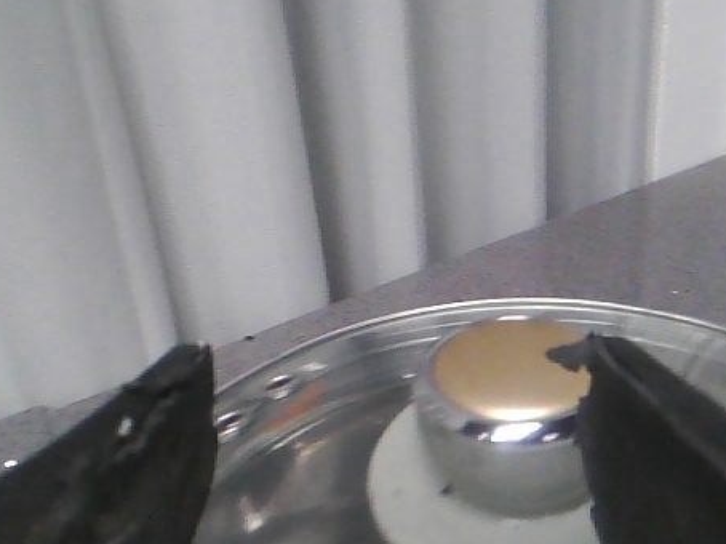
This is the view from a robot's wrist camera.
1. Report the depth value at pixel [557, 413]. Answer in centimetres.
16.2
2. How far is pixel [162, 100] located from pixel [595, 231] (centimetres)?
38.7
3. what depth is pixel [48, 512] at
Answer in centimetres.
7.1
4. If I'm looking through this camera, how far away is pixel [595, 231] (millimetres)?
686
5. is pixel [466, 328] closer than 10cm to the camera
No
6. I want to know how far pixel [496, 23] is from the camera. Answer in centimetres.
59.8
